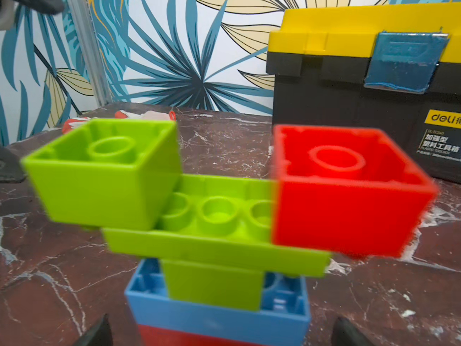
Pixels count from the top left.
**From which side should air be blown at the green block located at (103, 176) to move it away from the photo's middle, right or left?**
Right

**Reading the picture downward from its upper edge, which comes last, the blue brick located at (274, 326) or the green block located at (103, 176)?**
The blue brick

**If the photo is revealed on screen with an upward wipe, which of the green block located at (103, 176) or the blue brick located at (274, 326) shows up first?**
The blue brick

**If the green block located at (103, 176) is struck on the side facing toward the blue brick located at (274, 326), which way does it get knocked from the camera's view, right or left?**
Left

